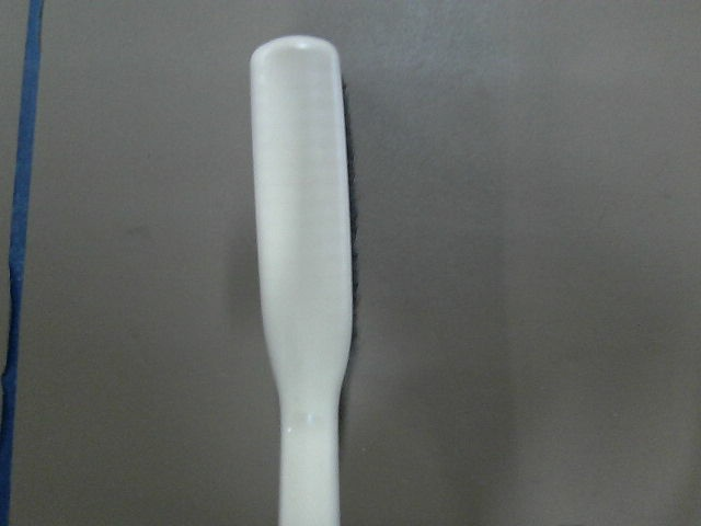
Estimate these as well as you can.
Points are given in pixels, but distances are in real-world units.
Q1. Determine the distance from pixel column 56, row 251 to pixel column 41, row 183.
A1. 0.040 m.

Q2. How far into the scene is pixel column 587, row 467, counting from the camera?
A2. 0.255 m.

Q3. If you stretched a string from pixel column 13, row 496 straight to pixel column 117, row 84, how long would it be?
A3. 0.240 m.

